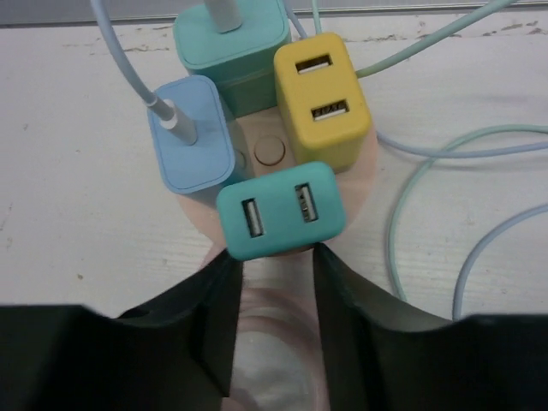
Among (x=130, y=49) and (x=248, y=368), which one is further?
(x=130, y=49)

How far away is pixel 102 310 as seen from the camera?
7.42 inches

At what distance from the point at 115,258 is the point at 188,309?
13.8 centimetres

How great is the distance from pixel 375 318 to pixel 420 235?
0.385 ft

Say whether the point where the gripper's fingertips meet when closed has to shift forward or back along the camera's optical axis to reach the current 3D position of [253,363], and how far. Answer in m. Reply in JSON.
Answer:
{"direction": "forward", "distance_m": 0.023}

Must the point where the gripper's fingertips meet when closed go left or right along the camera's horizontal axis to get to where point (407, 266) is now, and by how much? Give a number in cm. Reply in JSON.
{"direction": "right", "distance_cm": 6.5}

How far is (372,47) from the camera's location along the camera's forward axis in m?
0.19

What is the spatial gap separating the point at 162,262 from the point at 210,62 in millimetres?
113

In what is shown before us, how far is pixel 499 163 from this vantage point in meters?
0.17

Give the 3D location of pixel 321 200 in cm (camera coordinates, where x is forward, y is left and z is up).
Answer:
(10.8, -1.3, 0.3)

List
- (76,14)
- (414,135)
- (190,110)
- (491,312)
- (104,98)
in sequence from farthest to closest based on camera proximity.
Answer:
(76,14) → (104,98) → (414,135) → (491,312) → (190,110)

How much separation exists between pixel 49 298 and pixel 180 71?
156 millimetres

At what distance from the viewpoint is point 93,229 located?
198 millimetres

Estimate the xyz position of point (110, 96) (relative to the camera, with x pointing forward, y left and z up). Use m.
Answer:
(0.212, 0.109, 0.073)

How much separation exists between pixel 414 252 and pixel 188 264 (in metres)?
0.12

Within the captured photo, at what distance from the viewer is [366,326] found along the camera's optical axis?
0.06 meters

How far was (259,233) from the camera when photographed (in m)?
0.11

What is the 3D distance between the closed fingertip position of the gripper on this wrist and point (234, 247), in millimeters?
42

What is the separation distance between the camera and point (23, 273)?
199 millimetres

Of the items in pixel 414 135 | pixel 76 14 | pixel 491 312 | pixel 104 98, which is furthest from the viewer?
pixel 76 14

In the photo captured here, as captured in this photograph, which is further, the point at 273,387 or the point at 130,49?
the point at 130,49

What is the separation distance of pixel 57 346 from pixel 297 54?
116mm

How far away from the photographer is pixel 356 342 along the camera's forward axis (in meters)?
0.06

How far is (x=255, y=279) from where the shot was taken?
180 millimetres

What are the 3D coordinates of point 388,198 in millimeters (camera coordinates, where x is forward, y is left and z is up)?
(178, -57, 7)

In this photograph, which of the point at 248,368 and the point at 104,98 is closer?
the point at 248,368

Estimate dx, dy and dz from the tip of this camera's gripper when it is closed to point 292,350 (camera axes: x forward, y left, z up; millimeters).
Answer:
(21, -7, -53)
